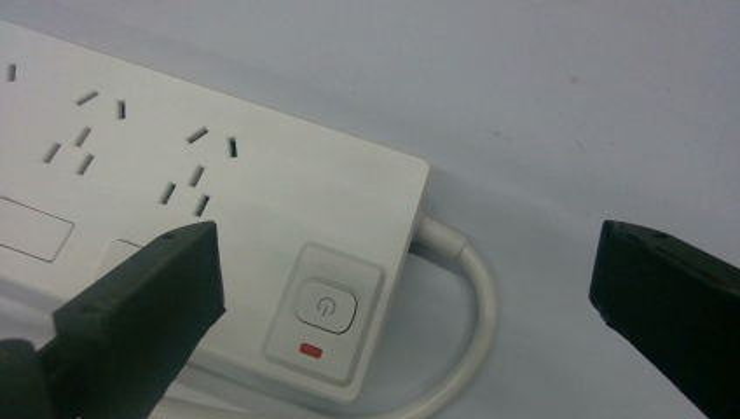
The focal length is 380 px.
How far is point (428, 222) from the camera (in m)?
0.143
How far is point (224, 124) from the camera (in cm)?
13.7
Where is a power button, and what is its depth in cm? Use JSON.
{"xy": [327, 304], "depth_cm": 11.8}
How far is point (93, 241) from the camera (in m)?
0.122
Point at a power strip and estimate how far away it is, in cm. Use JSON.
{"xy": [140, 154], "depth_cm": 13.2}
